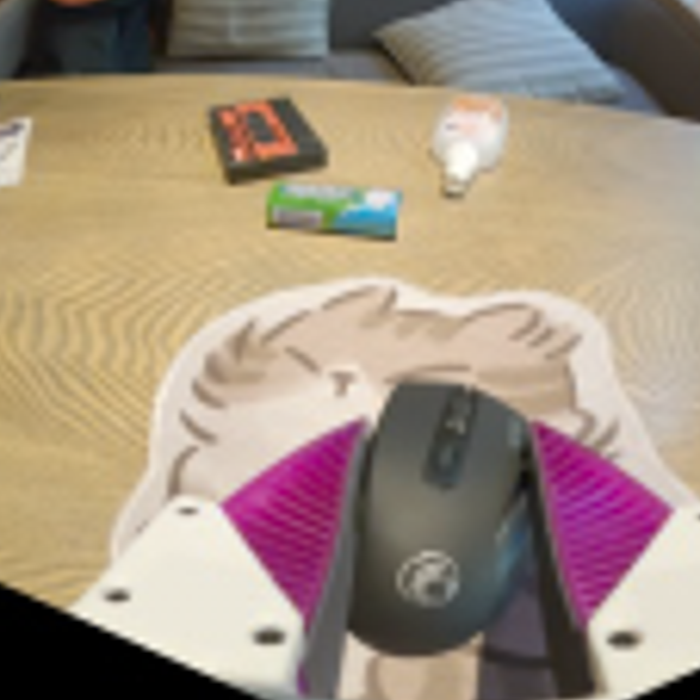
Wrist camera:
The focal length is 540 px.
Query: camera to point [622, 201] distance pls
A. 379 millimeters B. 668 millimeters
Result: A. 379 millimeters
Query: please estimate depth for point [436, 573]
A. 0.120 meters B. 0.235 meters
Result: A. 0.120 meters
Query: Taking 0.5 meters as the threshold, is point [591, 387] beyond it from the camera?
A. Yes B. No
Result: B. No
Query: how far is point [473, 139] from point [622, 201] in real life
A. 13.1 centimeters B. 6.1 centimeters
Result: A. 13.1 centimeters
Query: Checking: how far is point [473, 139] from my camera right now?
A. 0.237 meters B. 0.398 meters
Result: B. 0.398 meters
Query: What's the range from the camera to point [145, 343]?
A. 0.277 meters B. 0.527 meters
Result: A. 0.277 meters
